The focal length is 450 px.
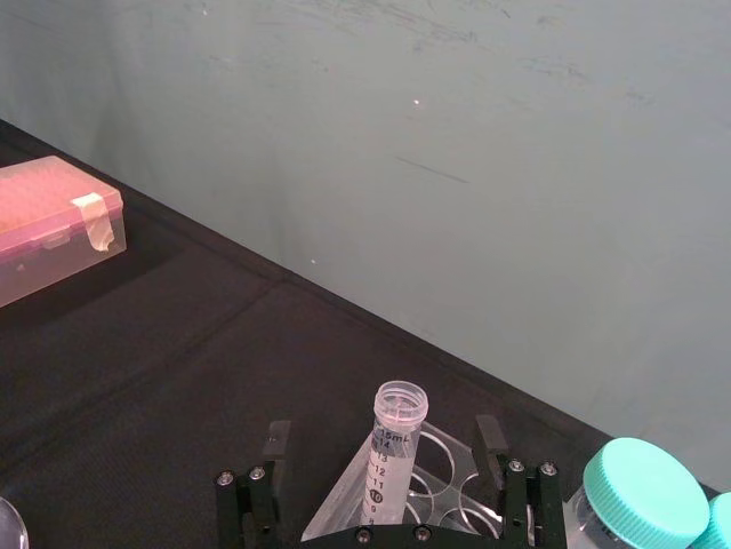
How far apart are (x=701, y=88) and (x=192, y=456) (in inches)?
22.95

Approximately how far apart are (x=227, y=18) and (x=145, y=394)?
2.099 ft

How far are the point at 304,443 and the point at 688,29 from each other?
536 mm

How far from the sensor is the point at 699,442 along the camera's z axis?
0.69 m

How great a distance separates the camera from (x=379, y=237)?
777 mm

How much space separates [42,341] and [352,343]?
20.8 centimetres

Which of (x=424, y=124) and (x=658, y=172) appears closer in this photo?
(x=658, y=172)

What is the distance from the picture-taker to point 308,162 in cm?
76.8

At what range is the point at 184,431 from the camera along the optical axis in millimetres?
266

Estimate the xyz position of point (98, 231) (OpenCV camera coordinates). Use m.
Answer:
(-0.202, -0.033, 0.341)

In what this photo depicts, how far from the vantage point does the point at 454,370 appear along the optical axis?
1.183 feet

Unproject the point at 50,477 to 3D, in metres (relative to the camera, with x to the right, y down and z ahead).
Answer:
(-0.164, 0.106, 0.234)

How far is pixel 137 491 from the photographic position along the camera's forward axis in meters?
0.24

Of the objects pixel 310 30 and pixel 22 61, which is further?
pixel 22 61

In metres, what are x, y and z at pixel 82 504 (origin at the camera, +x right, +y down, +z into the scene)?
(-0.143, 0.117, 0.226)

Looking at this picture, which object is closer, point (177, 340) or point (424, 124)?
point (177, 340)

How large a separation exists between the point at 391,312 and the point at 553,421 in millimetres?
529

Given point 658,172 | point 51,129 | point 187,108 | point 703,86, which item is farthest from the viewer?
point 51,129

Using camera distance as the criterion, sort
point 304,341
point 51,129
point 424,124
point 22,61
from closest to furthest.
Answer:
point 304,341
point 424,124
point 22,61
point 51,129

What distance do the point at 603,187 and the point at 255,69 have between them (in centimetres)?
55.0

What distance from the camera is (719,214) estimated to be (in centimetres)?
51.7

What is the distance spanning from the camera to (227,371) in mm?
303

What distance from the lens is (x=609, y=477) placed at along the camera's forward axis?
0.468ft
